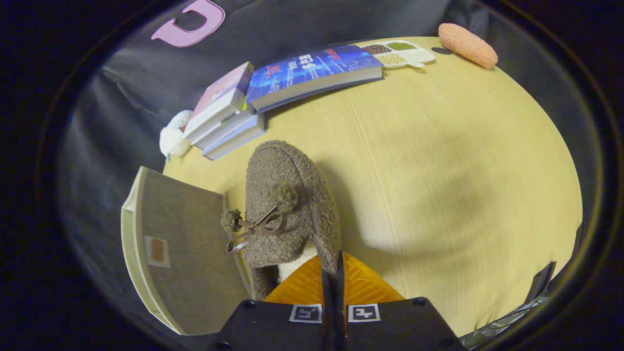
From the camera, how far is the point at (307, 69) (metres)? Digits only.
0.312
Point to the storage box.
(187, 258)
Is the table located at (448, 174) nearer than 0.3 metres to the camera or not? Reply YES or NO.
YES
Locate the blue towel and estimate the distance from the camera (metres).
Not in this picture
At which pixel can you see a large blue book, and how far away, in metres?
(316, 73), 0.294 metres
